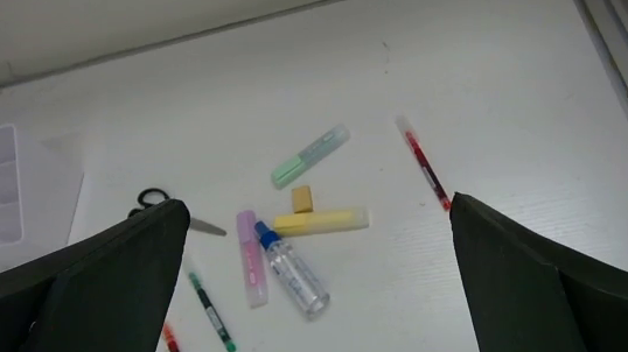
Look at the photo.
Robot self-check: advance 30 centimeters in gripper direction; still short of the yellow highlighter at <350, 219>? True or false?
False.
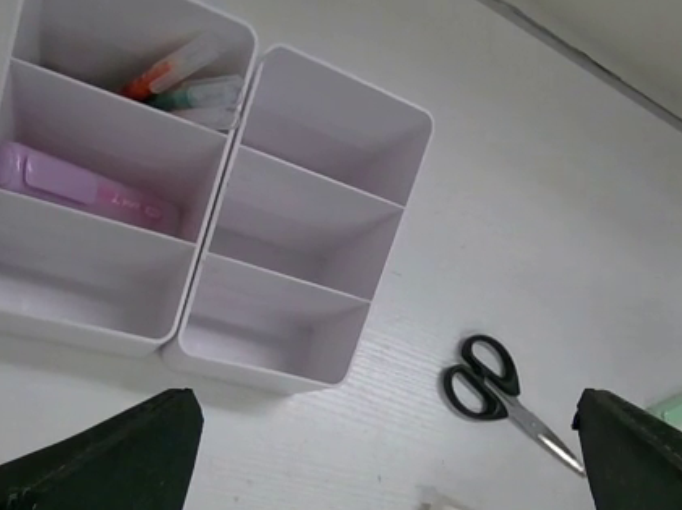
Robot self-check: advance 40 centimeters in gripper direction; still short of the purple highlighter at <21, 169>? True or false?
False.
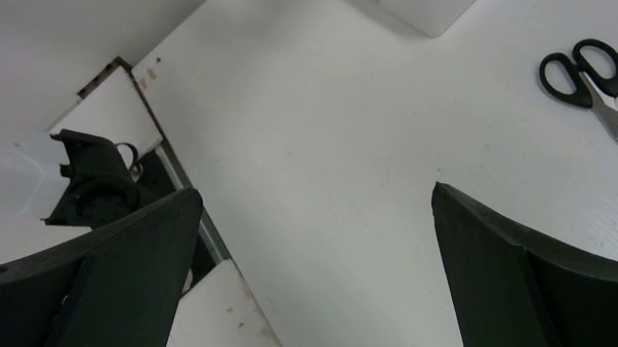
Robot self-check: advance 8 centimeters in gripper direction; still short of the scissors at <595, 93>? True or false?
True.
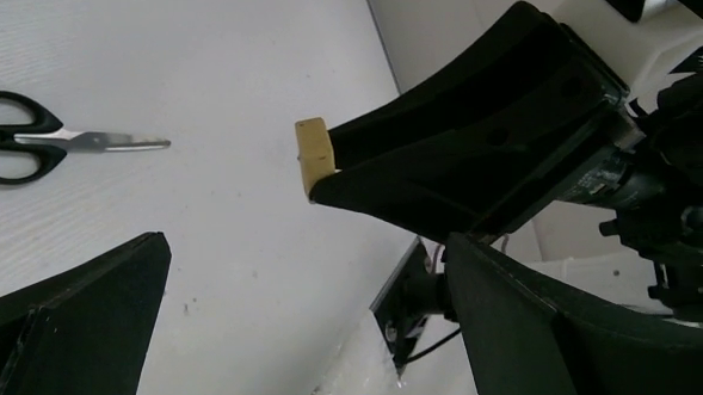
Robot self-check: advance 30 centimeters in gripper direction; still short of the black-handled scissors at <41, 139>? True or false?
False.
